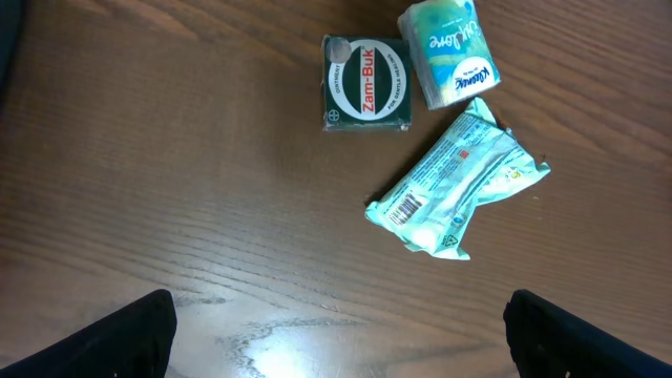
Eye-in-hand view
Operator: If you start at the green packet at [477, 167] and move toward the small box at [368, 62] in the picture, do you go down or up?
Robot: up
Operator: To get to the barcode, does the small box at [368, 62] need to travel up or down in the frame?
Robot: down
Operator: Quick one: in the image, is the small box at [368, 62] right of the green packet or left of it?
Robot: left
Operator: Assume the barcode stays where it is. Does the gripper need to move right to align with it? Yes or no?
Robot: yes
